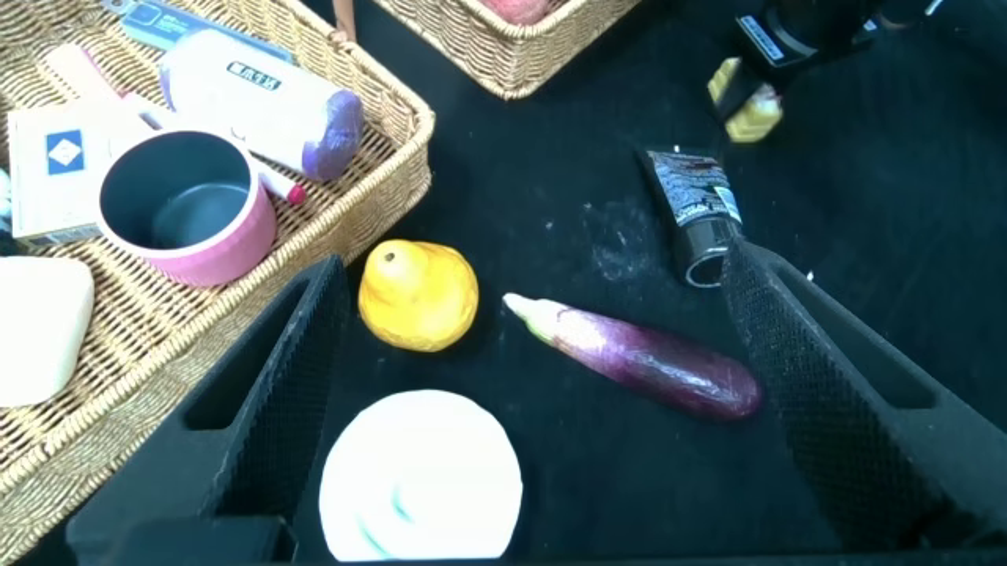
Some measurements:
<question>Please determine how far apart the eggplant located at column 666, row 367 and the black squeeze tube located at column 686, row 180 are. No need to be exact.</question>
<answer>6 in.</answer>
<question>The eggplant less wide than 3 in? True or false?</question>
<answer>True.</answer>
<question>Looking at this photo, is the black squeeze tube located at column 686, row 180 or the eggplant farther from where the picture was taken?</question>
<answer>The black squeeze tube.</answer>
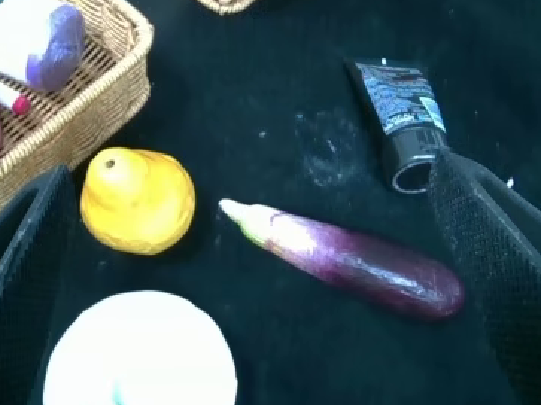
<question>Please determine how far apart the eggplant located at column 365, row 265 and the black squeeze tube located at column 395, row 94 are. No need to be exact.</question>
<answer>6 in.</answer>
<question>Looking at this photo, is the black squeeze tube located at column 395, row 94 or the eggplant farther from where the picture was taken?</question>
<answer>The black squeeze tube.</answer>
